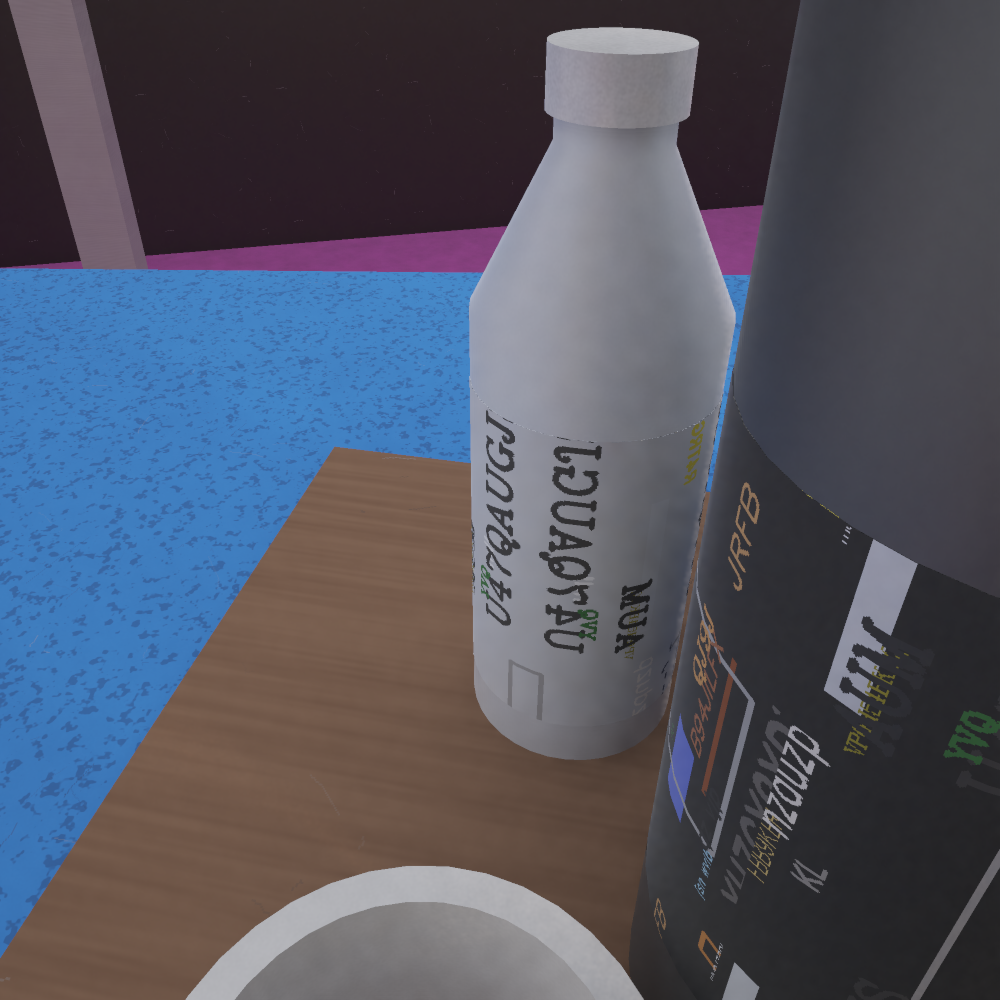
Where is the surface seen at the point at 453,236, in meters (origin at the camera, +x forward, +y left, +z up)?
(2.839, 0.148, 0.839)

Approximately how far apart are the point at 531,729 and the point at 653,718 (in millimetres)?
37

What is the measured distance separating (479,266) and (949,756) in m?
2.64

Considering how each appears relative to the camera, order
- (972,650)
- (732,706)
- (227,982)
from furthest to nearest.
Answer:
(227,982) > (732,706) > (972,650)

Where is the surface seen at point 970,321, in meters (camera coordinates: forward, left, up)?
(0.080, -0.043, 0.016)

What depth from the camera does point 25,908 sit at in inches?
8.87

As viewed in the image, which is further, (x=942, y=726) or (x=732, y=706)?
(x=732, y=706)

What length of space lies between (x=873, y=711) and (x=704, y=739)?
0.04 meters

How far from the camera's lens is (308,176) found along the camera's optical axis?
2.67 m

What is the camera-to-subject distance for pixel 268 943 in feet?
0.55

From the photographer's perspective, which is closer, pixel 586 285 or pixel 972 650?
pixel 972 650

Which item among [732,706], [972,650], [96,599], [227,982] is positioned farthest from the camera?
[96,599]

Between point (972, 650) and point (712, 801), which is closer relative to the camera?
point (972, 650)

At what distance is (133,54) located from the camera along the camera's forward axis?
2.38m

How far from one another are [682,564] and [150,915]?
16.1cm

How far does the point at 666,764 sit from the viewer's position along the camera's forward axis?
0.552 feet

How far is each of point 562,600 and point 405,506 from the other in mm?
148

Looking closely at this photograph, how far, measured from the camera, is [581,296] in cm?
18.3

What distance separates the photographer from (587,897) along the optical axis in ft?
0.74

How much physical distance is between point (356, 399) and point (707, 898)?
0.32 metres

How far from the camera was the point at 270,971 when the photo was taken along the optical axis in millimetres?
167

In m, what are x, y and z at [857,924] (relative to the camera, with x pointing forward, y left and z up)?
(0.126, -0.051, -0.060)

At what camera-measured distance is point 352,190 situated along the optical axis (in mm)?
2728
